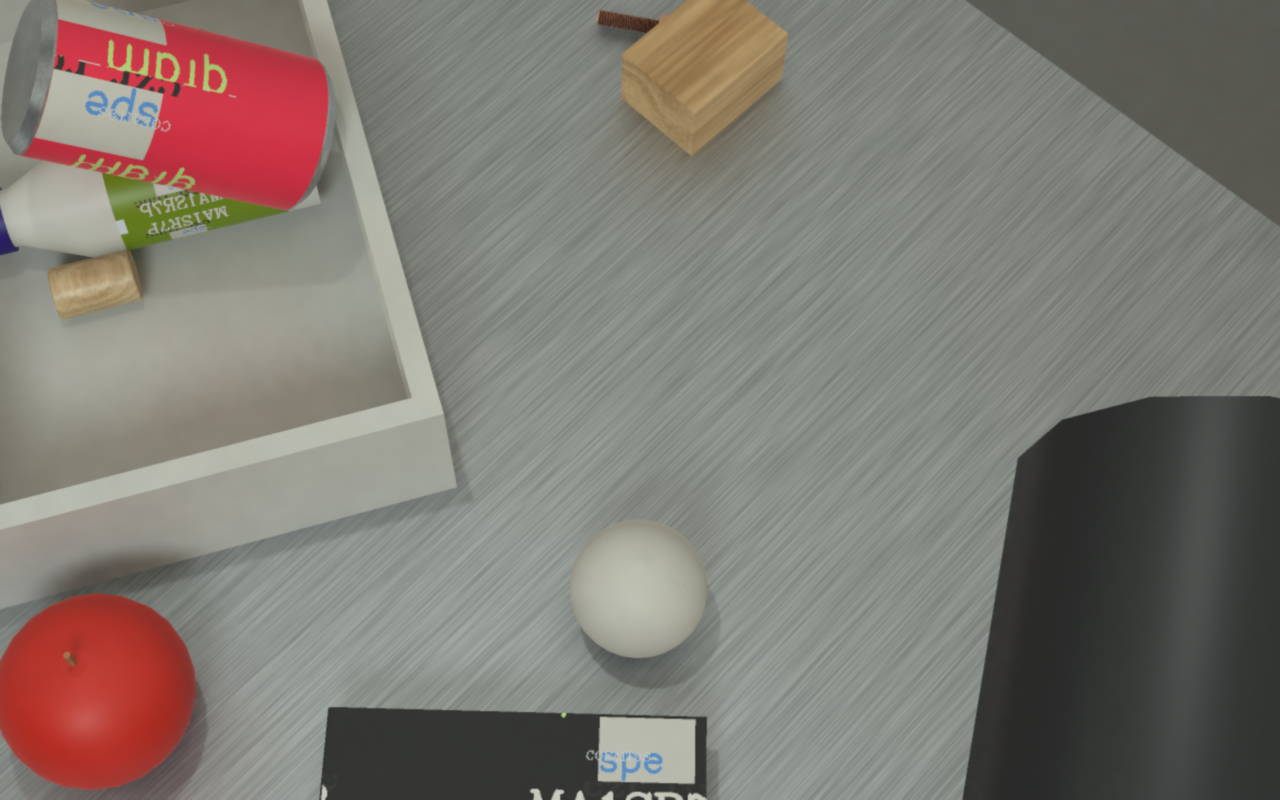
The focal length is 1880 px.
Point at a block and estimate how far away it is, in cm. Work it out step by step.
Position in the image: (703, 68)
Edge pixels: (644, 116), (762, 13)
Span in the image = sqrt((762 - 644)^2 + (116 - 13)^2) = 157 px
True span: about 7.4 cm
Distance from the camera = focal length * true span / span in the image = 1880 * 7.4 / 157 = 88.6 cm
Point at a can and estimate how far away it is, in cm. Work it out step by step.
Position in the image: (166, 104)
Edge pixels: (153, 182), (185, 26)
Span in the image = sqrt((185 - 153)^2 + (182 - 26)^2) = 159 px
True span: about 6.4 cm
Distance from the camera = focal length * true span / span in the image = 1880 * 6.4 / 159 = 75.7 cm
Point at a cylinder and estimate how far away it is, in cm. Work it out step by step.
Position in the image: (94, 284)
Edge pixels: (52, 294), (137, 273)
Span in the image = sqrt((137 - 52)^2 + (294 - 273)^2) = 88 px
True span: about 3.8 cm
Distance from the camera = focal length * true span / span in the image = 1880 * 3.8 / 88 = 81.2 cm
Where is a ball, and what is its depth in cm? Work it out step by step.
Position in the image: (638, 588)
Edge pixels: (590, 637), (686, 540)
Span in the image = sqrt((686 - 590)^2 + (637 - 540)^2) = 136 px
True span: about 5.5 cm
Distance from the camera = focal length * true span / span in the image = 1880 * 5.5 / 136 = 76.0 cm
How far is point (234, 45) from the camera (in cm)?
77.4
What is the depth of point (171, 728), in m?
0.73
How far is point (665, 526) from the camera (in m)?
0.77
